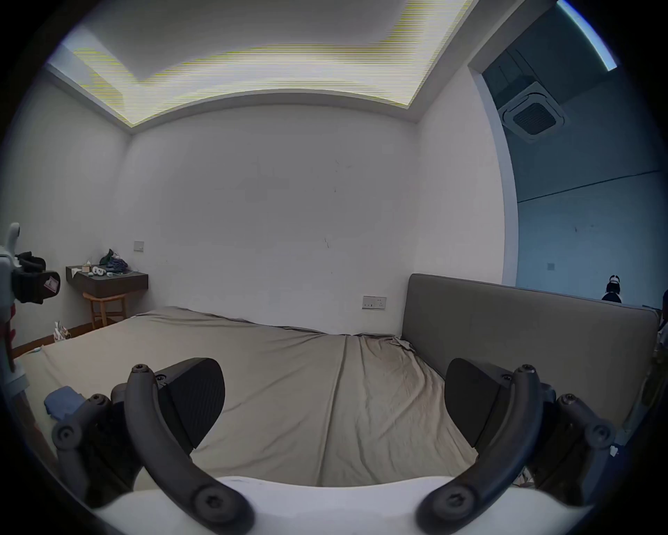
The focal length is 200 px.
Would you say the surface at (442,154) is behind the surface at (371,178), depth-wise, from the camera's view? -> No
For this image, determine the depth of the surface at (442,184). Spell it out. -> One hundred ten centimetres
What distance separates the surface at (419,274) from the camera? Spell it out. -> One hundred thirty centimetres
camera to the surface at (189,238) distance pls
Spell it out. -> One hundred thirty-four centimetres
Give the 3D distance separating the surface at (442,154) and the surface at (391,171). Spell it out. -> Forty-four centimetres
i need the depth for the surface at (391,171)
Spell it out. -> One hundred forty-two centimetres
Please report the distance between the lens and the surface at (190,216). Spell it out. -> One hundred thirty-three centimetres
